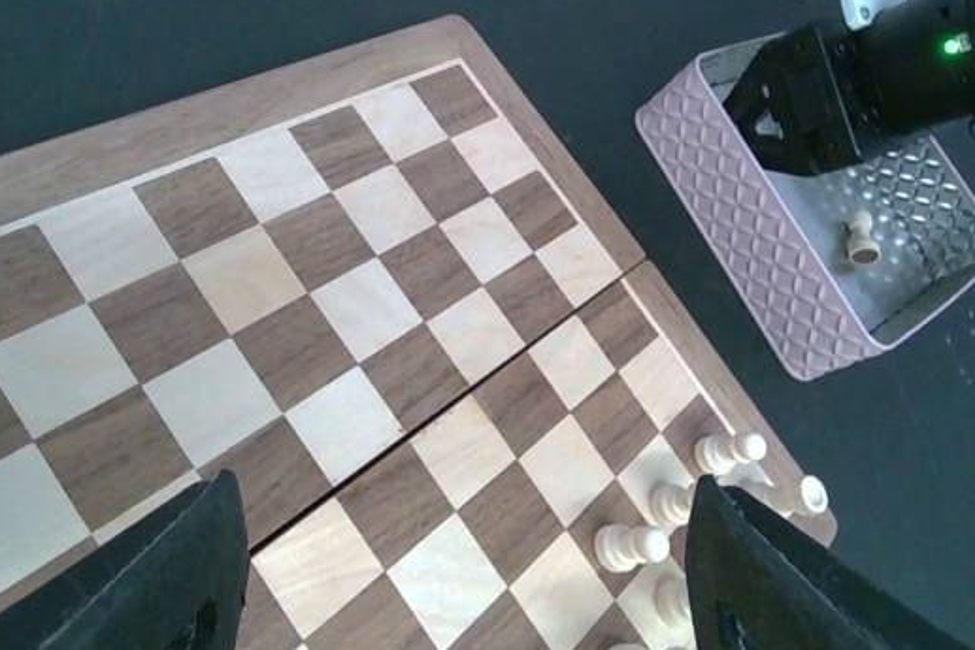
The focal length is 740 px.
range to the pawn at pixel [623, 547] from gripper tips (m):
0.174
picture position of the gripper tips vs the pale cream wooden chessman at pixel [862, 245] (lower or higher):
lower
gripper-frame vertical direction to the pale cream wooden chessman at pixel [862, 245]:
down
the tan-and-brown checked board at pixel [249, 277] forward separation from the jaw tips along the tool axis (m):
0.147
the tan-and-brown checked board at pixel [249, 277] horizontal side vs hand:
left
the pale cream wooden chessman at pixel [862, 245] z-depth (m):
0.425
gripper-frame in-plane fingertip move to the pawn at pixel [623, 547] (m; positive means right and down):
+0.051, +0.121
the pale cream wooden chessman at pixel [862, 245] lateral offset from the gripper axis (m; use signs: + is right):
+0.225
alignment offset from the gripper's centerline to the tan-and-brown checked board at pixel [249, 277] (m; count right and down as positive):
-0.074, +0.037
